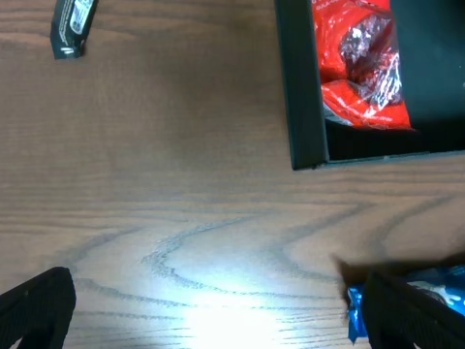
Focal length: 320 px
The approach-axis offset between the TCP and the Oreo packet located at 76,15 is 24 centimetres.
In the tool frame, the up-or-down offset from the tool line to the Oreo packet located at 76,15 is 8 centimetres up.
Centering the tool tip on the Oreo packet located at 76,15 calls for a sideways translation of 13 centimetres to the left.
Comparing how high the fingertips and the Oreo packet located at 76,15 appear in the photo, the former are lower.
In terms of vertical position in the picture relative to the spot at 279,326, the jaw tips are further up.
